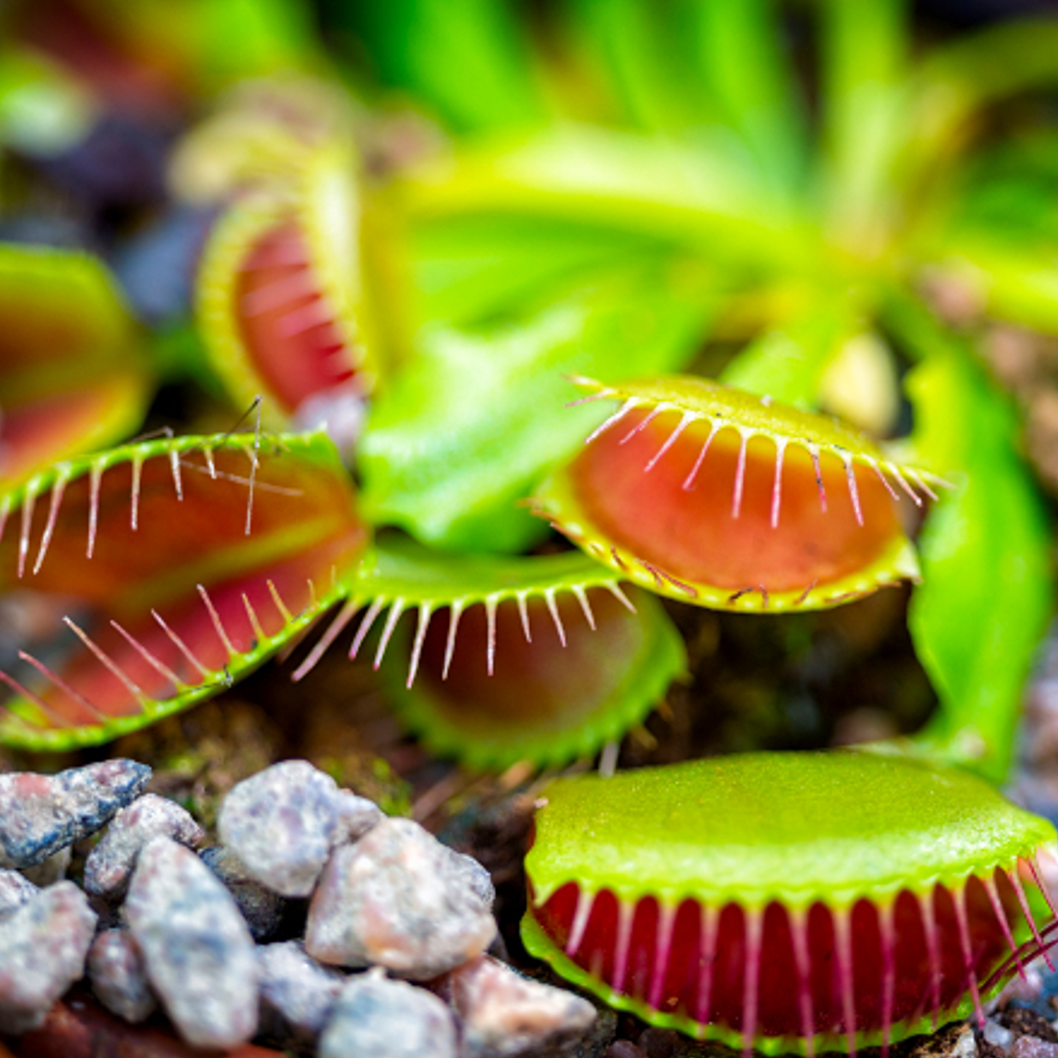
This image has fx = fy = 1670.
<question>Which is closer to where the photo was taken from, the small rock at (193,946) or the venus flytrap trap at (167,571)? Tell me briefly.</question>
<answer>The small rock, it seems.</answer>
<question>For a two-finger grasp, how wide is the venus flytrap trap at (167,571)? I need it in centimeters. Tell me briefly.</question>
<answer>Probably around 1.5 cm.</answer>
